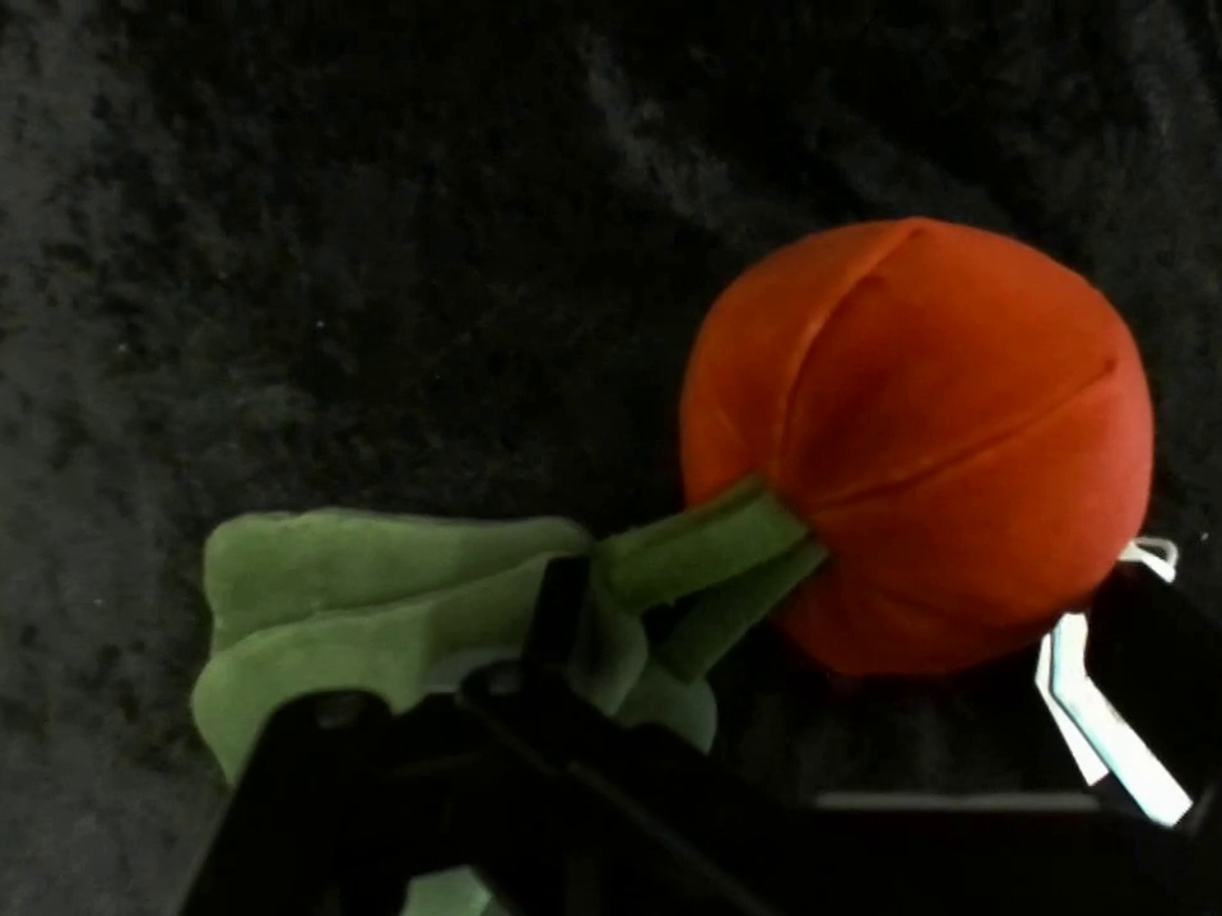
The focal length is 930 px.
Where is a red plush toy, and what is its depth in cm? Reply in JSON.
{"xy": [915, 379], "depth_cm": 13.4}
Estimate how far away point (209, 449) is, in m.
0.19
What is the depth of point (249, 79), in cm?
19.5
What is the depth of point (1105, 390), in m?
0.13
